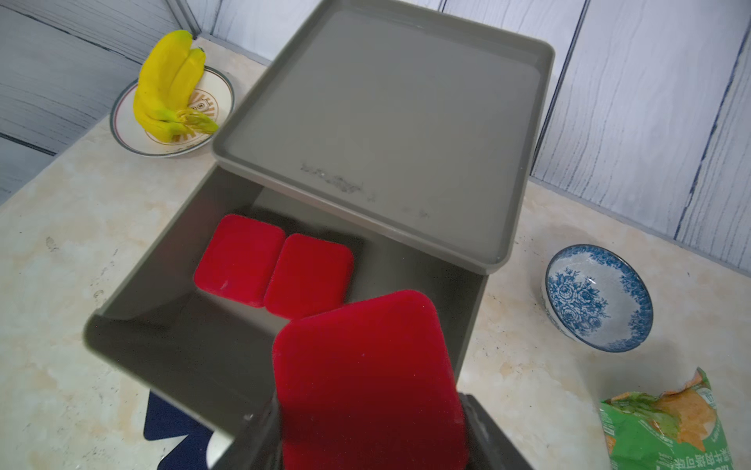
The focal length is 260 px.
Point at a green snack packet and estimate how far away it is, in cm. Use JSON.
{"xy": [663, 433], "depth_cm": 25.4}
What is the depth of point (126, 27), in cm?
47.7
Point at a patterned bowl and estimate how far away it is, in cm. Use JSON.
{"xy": [598, 302], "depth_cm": 33.8}
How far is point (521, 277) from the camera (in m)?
0.36
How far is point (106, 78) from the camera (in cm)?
48.3
